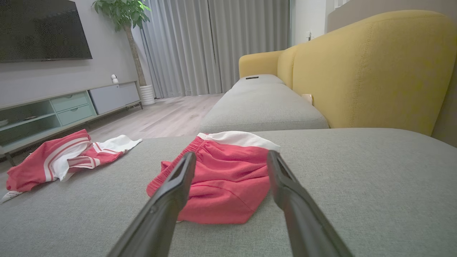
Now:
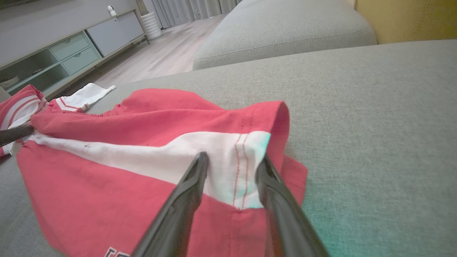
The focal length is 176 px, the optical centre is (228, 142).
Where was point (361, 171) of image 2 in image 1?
[324, 186]
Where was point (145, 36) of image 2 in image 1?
[139, 102]
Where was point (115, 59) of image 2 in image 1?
[107, 117]
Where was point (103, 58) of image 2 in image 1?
[97, 115]
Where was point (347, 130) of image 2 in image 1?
[316, 169]
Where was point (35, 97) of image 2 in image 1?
[86, 139]
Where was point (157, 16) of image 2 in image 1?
[153, 88]
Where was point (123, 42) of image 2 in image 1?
[120, 104]
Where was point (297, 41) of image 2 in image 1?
[277, 122]
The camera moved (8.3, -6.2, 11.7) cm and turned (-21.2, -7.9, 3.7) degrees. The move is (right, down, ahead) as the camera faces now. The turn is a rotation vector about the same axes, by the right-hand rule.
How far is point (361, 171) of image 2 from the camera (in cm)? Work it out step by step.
Match in image 1: (324, 186)
Lens distortion: small
Without the rotation = (324, 186) rotated by (21.2, 7.9, -3.7) degrees = (357, 113)
Parallax in y = 113 - 171 = -58 px
Pixels from centre = 113 - 142 = -29 px
Depth = (focal length · move down - pixels from centre · move ahead) / parallax = (176 · (-6.2) - (-29) · 11.7) / (-58) = (-1091.2 - (-339.3)) / (-58) = -751.9 / (-58) = 13.0 cm
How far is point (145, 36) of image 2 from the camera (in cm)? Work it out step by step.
Match in image 1: (139, 102)
Lens distortion: small
Without the rotation = (139, 102) rotated by (21.2, 7.9, -3.7) degrees = (152, 35)
Parallax in x = 152 - 145 = 7 px, too small to triangulate
Estimated depth ≈ 280.9 cm
